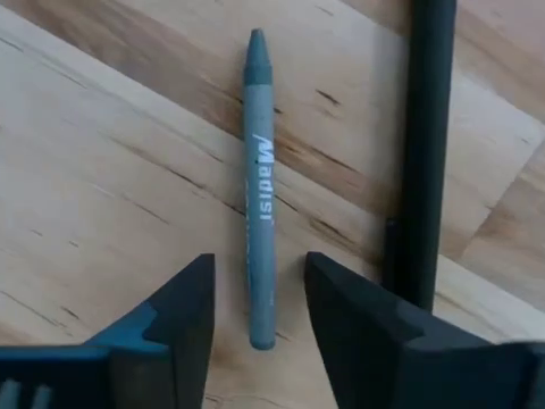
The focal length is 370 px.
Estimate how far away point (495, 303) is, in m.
0.107
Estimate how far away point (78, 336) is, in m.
0.116
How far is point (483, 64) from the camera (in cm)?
9.5
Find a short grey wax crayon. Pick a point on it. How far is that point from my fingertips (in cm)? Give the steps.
Where the fingertips would meet: pixel (267, 268), depth ~ 10.9 cm
Short grey wax crayon: pixel (258, 68), depth ~ 9.2 cm
Forward = object depth - fingertip depth = 9.2 - 10.9 = -1.7 cm
Right of the fingertips ~ -0.4 cm
Down from the fingertips ~ -5.3 cm
Total distance = sqrt(forward**2 + right**2 + down**2) = sqrt((-1.7)**2 + (-0.4)**2 + (-5.3)**2) = 5.6 cm
